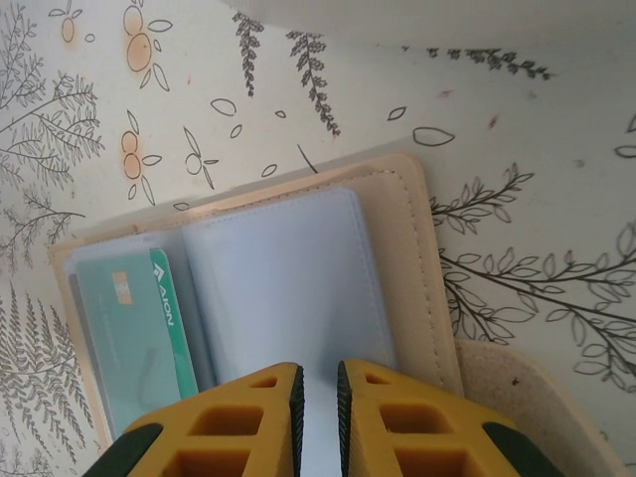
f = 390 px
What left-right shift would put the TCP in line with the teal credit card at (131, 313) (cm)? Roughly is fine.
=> left: 6
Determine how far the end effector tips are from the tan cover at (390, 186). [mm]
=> 48
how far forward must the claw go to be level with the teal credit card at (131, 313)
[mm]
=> 32
